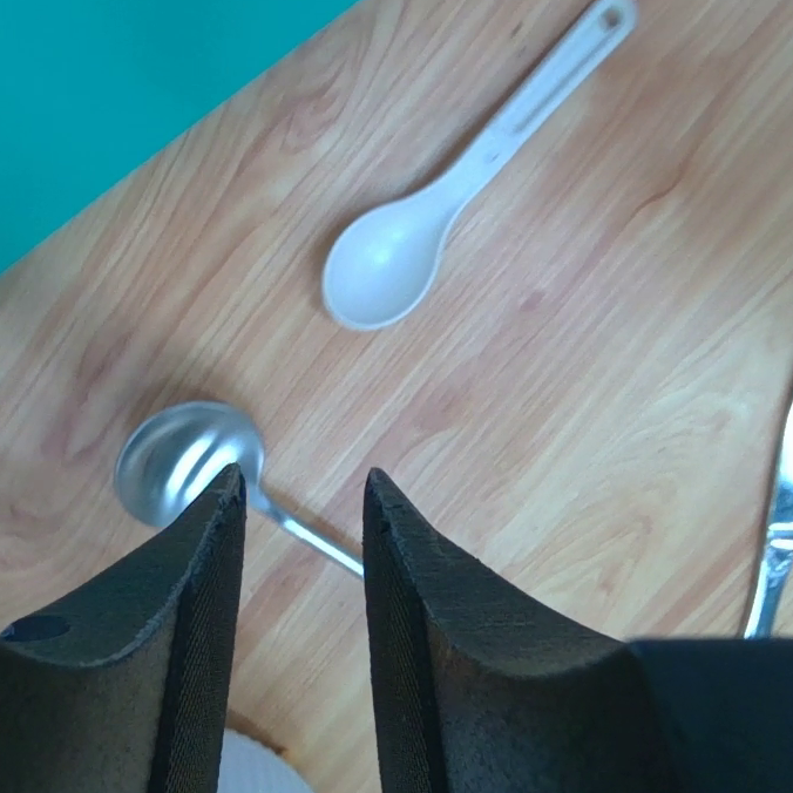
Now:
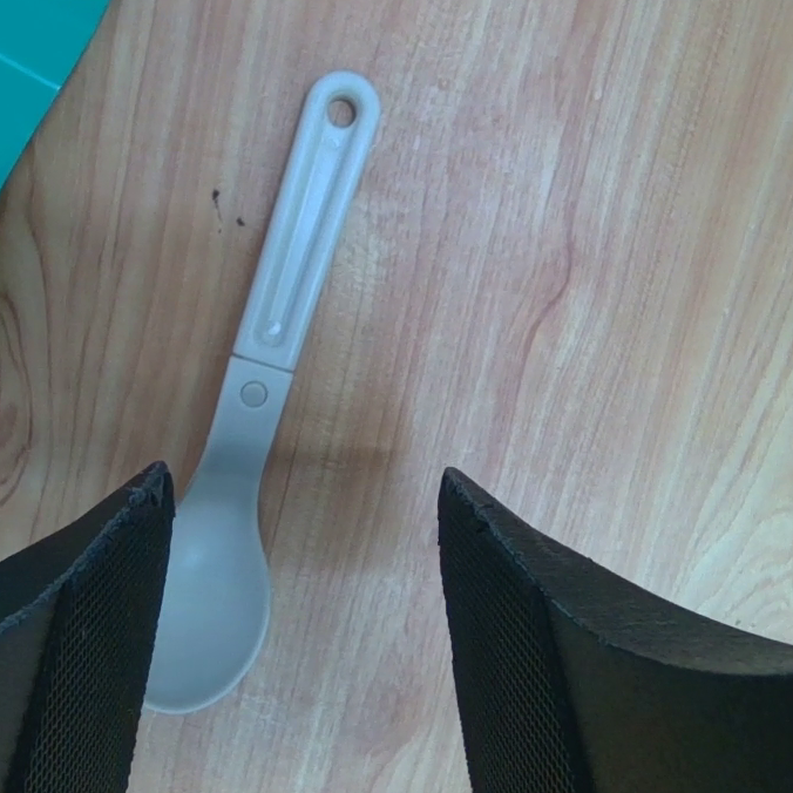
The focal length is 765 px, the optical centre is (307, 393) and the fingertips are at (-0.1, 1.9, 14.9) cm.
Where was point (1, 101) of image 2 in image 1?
out of view
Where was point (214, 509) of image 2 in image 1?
[428, 211]
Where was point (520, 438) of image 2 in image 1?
[603, 266]
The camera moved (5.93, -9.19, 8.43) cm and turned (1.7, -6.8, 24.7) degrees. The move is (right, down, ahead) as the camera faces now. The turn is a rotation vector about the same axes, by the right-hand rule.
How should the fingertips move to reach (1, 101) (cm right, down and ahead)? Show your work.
Same point in image 1: out of view, so can't triangulate
Estimated depth ≈ 13.9 cm
Right of the camera = (x − centre x) × depth ÷ focal length = (1 − 307) × 13.9 ÷ 765 = -5.6 cm
Down from the camera = (y − centre y) × depth ÷ focal length = (101 − 393) × 13.9 ÷ 765 = -5.3 cm
From the fingertips = (right, down, depth) − fingertips = (-5.6, -5.3, 13.9) − (-0.1, 1.9, 14.9) = (-5.5, -7.2, -1.0) cm
Would closing now pinch that exact spot? no
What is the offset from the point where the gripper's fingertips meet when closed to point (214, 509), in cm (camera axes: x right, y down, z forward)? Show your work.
Same point in image 1: (428, 211)
Lens distortion: small
With the camera's turn undone = (428, 211) rotated by (-1.7, 6.8, -24.7) degrees = (435, 177)
Shift in y = 177 − 509 = -332 px
Pixels from centre = 177 − 393 = -216 px
Depth = (focal length × move down − pixels from centre × move ahead) ÷ shift = (765 × (-9.19) − (-216) × 8.43) ÷ (-332) = (-7030.35 − (-1820.88)) ÷ (-332) = -5209.47 ÷ (-332) = 15.7 cm
Right of the camera = (x − centre x) × depth ÷ focal length = (214 − 307) × 15.7 ÷ 765 = -1.9 cm
Down from the camera = (y − centre y) × depth ÷ focal length = (509 − 393) × 15.7 ÷ 765 = 2.4 cm
From the fingertips = (right, down, depth) − fingertips = (-1.9, 2.4, 15.7) − (-0.1, 1.9, 14.9) = (-1.8, 0.5, 0.8) cm
Would closing now pinch that exact spot? yes
